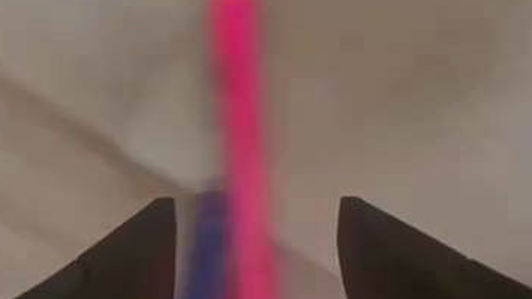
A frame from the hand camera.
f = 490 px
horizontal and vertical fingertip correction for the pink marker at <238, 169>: left by 0.5 centimetres and up by 0.0 centimetres
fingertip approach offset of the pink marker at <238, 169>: 2.6 centimetres
